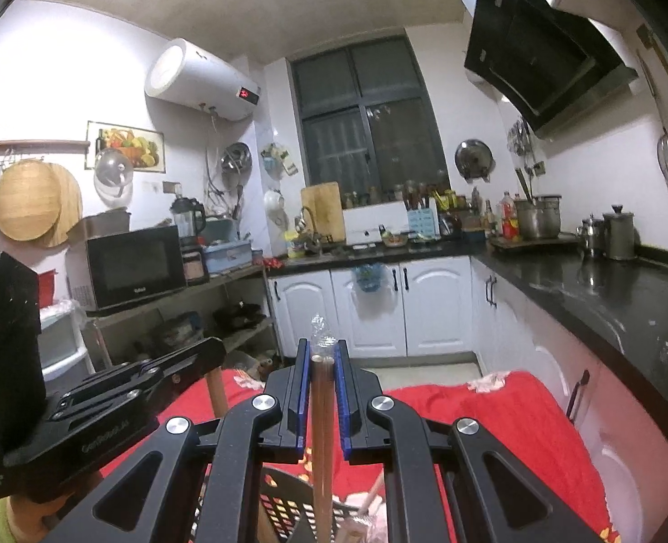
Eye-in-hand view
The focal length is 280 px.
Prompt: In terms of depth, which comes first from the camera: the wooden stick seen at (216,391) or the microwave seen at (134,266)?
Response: I'd say the wooden stick.

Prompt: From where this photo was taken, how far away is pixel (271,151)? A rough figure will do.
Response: That's 2.03 meters.

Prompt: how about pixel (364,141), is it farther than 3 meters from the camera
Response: No

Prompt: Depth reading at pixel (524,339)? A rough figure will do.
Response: It's about 0.64 meters away.

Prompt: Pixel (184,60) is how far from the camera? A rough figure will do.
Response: 1.05 meters from the camera.

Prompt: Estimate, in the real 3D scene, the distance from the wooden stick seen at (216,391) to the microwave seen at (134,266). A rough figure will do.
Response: Roughly 0.94 meters.

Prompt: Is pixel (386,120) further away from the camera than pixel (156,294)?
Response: Yes

